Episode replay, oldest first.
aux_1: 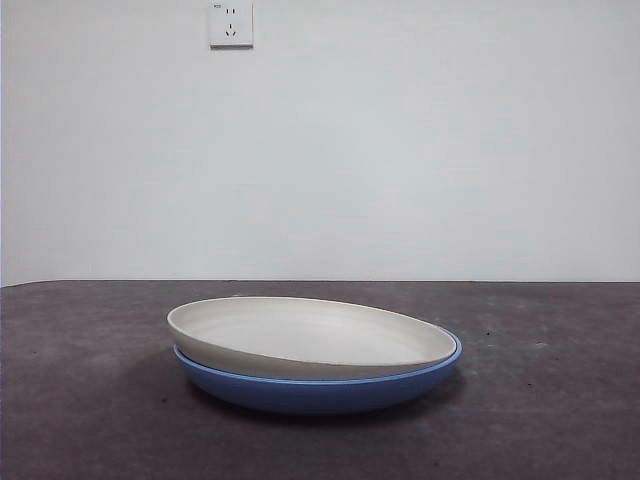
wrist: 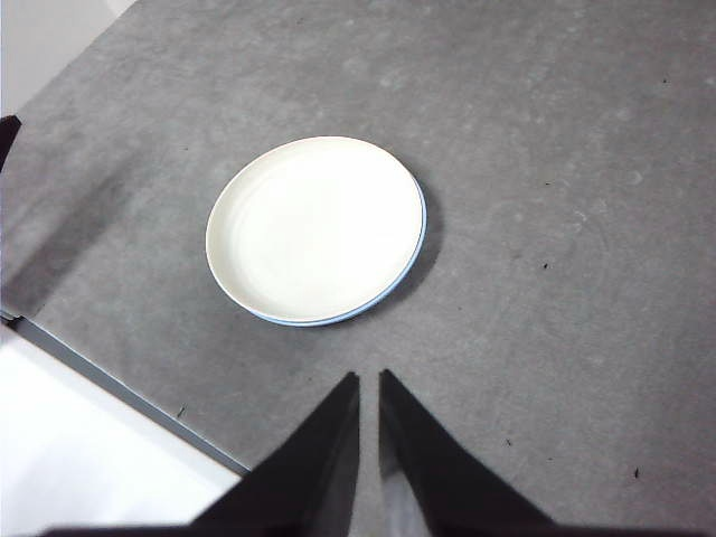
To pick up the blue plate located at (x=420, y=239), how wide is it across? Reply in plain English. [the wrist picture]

About 20.3 cm.

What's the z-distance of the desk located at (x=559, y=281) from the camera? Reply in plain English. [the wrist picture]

About 41.1 cm from the camera.

